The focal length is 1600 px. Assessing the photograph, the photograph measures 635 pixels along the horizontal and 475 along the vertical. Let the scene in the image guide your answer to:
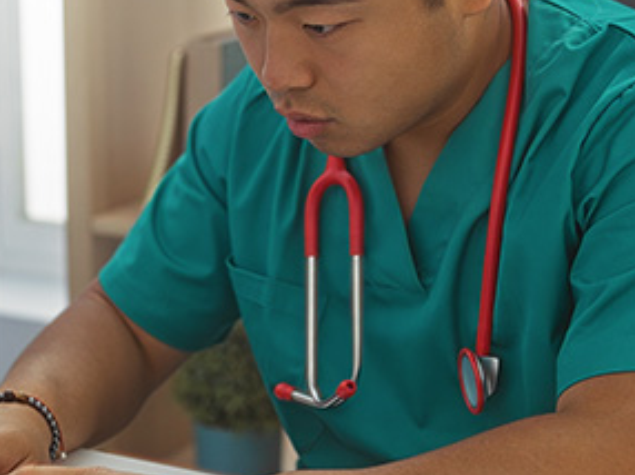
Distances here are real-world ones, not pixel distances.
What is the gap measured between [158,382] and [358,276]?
0.29 m

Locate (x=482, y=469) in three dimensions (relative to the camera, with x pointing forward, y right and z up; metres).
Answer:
(1.02, 0.10, -0.15)

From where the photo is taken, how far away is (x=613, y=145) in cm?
114

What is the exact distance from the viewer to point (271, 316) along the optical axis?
53.6 inches

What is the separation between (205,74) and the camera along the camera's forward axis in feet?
7.28

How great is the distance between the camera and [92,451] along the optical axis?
1.28m

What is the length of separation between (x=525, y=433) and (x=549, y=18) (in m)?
0.37

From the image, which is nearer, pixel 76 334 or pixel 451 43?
pixel 451 43

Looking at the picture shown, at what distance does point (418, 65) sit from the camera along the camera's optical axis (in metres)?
1.14

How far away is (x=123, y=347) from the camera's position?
139 centimetres

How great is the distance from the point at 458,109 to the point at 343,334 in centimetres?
21

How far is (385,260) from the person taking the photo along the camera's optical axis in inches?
50.1

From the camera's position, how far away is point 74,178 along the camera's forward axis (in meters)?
2.28

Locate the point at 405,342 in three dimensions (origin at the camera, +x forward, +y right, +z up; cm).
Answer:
(127, 7, -8)

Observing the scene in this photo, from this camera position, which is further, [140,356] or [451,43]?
[140,356]

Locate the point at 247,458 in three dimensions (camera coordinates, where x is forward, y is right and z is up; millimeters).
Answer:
(2258, -98, -309)

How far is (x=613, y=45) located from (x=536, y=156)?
4.2 inches

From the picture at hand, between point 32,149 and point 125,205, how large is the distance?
2.42 ft

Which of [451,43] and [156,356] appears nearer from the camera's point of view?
[451,43]

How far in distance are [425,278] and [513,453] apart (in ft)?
0.90

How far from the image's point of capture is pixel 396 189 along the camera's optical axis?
4.23 feet
